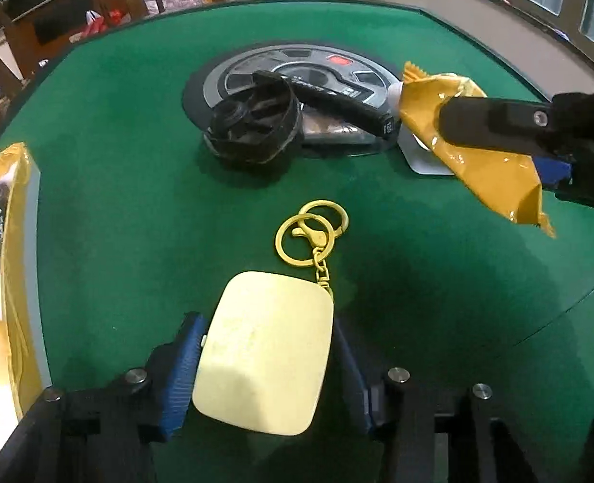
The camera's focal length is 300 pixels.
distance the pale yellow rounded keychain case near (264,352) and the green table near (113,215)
Around 0.142 meters.
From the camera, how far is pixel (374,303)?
Around 0.146 meters.
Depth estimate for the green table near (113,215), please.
Around 0.170 meters.
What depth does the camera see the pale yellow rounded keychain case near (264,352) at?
Around 0.100 meters.
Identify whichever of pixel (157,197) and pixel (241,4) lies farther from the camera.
Pixel (241,4).
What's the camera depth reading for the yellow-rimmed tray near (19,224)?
Around 0.125 meters.
